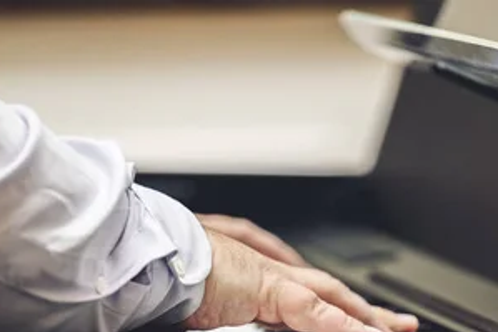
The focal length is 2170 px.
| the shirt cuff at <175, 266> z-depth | 1.20 meters |
